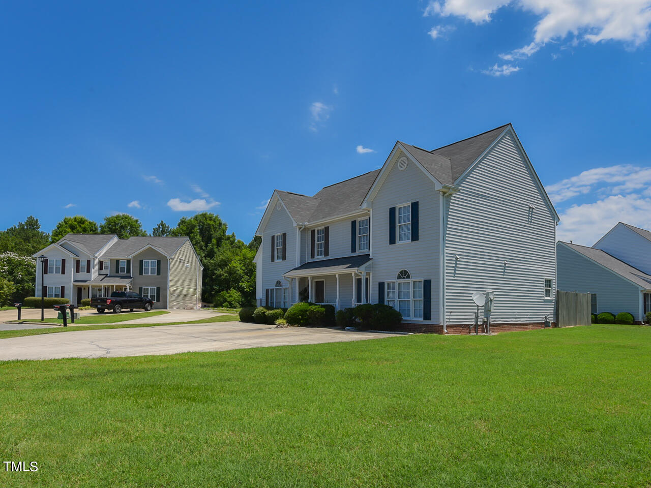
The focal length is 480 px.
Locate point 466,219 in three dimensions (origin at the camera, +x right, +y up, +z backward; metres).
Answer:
(6.19, 1.06, -21.25)

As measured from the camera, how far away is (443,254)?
65.7 feet

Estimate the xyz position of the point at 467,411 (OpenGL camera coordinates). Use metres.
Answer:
(1.79, -2.11, -6.08)

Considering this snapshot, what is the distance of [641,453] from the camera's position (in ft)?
15.4

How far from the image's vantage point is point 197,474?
4.15m

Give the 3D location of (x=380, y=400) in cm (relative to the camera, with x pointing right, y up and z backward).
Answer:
(75, -215, -664)

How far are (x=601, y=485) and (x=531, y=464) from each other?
1.86ft

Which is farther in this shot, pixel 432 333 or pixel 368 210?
pixel 368 210

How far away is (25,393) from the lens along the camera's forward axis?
715 cm

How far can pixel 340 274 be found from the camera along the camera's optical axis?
25359mm

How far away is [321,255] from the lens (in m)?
28.5

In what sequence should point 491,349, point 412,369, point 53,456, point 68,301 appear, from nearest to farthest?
point 53,456 < point 412,369 < point 491,349 < point 68,301

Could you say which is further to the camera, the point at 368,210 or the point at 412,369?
the point at 368,210

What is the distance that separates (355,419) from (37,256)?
5517cm

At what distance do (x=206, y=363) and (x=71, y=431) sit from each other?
4.90 m

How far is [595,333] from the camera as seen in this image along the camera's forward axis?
67.1 ft

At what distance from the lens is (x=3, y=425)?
5410 millimetres

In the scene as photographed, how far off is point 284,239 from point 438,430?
2584 centimetres

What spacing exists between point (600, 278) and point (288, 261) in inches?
893

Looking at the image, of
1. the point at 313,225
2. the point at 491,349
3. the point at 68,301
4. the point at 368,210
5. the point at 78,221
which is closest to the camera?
the point at 491,349

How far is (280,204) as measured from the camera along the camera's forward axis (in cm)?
3105

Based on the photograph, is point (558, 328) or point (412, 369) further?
point (558, 328)

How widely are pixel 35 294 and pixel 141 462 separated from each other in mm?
61527
